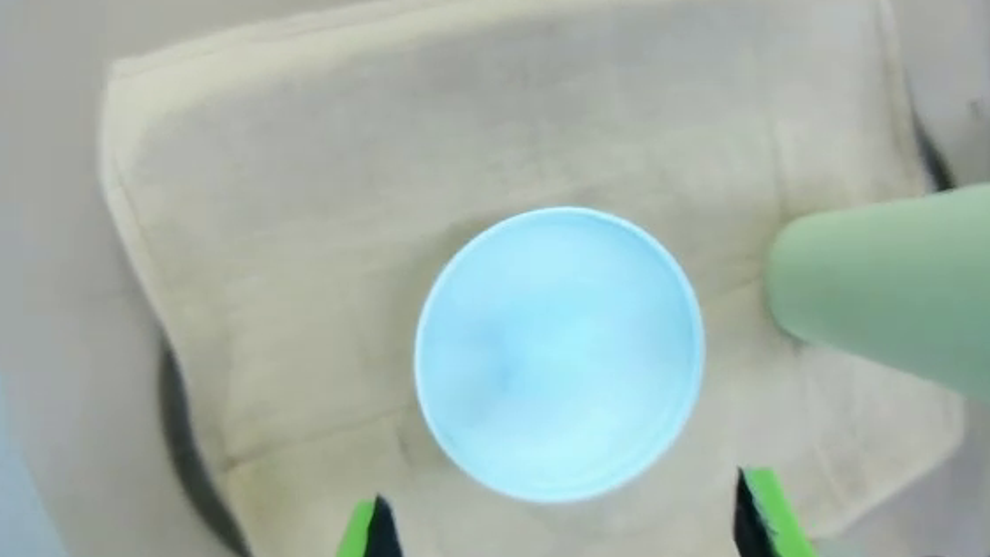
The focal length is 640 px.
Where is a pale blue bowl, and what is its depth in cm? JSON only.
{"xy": [559, 351], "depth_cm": 26.7}
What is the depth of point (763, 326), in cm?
31.1
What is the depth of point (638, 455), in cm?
26.4
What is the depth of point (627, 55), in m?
0.29
